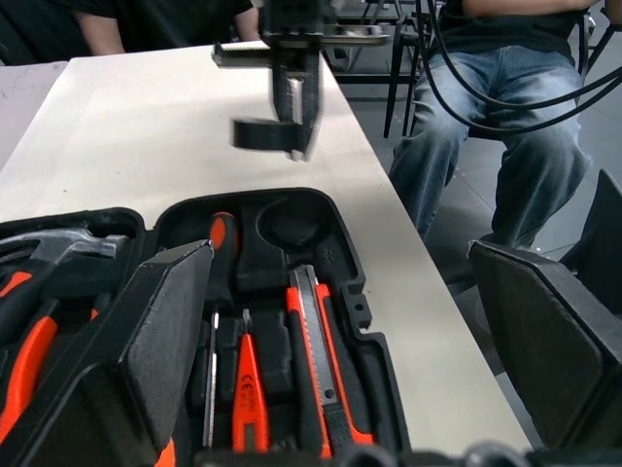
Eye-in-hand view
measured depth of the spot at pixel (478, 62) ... 0.915 m
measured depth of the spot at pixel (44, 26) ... 0.846 m
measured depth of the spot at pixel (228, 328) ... 0.231 m
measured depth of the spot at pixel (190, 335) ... 0.085 m
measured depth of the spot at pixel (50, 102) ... 0.484 m
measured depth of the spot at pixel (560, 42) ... 0.895 m
